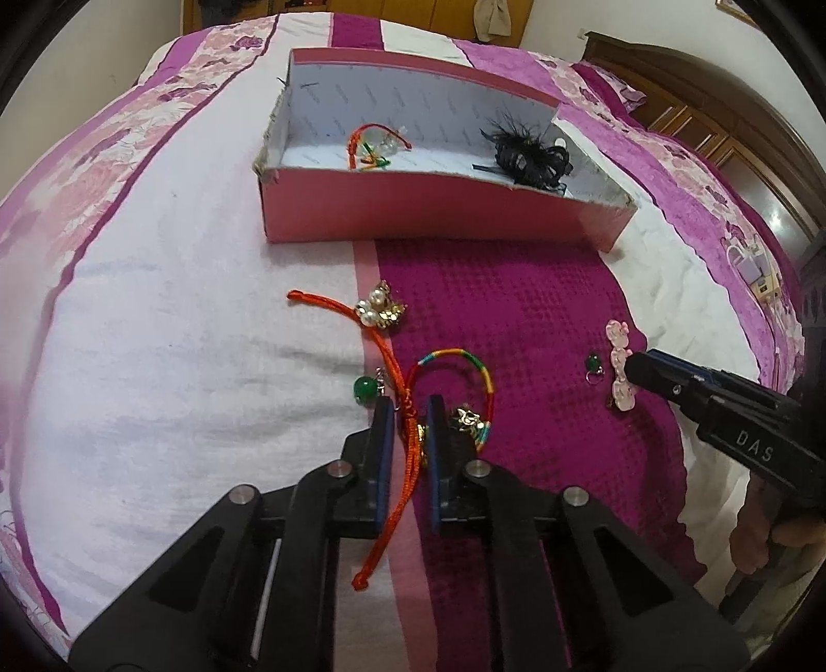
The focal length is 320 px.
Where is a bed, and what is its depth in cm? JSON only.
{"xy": [156, 321], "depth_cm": 11.5}
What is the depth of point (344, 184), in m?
0.137
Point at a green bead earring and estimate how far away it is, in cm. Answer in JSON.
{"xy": [365, 388], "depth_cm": 12.0}
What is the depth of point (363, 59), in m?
0.192
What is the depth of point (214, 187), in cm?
17.6
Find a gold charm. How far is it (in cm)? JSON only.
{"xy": [468, 420], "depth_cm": 11.9}
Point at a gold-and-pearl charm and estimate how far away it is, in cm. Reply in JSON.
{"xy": [380, 311], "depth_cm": 14.2}
